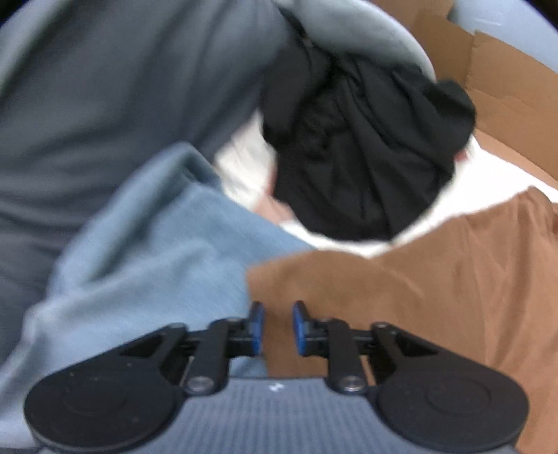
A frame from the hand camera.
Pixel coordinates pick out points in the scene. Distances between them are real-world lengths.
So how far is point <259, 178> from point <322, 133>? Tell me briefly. The distance separating point <259, 178> and point <322, 133> is roughly 7.9cm.
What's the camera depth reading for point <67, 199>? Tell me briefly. Along the camera's viewing axis, point <67, 199> is 16.4cm out.
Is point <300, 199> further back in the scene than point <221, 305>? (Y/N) Y.
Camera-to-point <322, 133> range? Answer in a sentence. Seen from the camera, point <322, 133> lies at a depth of 22.7cm.
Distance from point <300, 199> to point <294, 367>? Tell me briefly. Going straight from point <294, 367> to point <300, 199> covers 15.0cm.
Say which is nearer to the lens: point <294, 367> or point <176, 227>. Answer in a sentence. Of the two, point <294, 367> and point <176, 227>, the one nearest the camera is point <294, 367>.
